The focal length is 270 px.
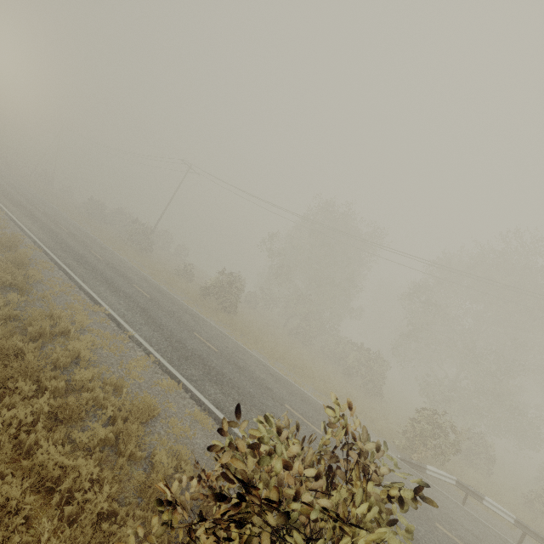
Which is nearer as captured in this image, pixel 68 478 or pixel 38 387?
pixel 68 478

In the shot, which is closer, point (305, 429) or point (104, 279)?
point (305, 429)

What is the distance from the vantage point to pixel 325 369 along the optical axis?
22406mm

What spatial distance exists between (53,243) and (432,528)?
22.3m

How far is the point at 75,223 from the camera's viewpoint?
1078 inches

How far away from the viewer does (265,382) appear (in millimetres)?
12484

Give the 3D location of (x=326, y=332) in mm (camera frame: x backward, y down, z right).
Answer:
(-30438, 6801, 6135)

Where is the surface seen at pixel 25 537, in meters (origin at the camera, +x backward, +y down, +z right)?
(-3.61, 3.52, -3.28)

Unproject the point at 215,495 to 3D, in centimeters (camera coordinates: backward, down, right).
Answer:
(-216, 178, -45)

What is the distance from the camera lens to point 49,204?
102 ft

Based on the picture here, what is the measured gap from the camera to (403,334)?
2398 centimetres

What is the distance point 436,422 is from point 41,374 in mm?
15628

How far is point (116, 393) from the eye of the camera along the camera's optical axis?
724 centimetres

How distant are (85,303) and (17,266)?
261 centimetres

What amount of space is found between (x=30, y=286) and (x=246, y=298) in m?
23.8

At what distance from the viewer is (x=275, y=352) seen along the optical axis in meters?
19.0

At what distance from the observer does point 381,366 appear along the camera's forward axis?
21.4 metres

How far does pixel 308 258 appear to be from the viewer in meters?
26.3

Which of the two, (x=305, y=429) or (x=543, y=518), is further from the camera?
(x=543, y=518)

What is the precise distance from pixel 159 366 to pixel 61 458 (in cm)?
508

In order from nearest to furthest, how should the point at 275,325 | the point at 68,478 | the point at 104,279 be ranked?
the point at 68,478 → the point at 104,279 → the point at 275,325

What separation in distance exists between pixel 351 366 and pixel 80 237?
80.0 feet

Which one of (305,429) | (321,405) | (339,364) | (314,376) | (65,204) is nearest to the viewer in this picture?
(305,429)
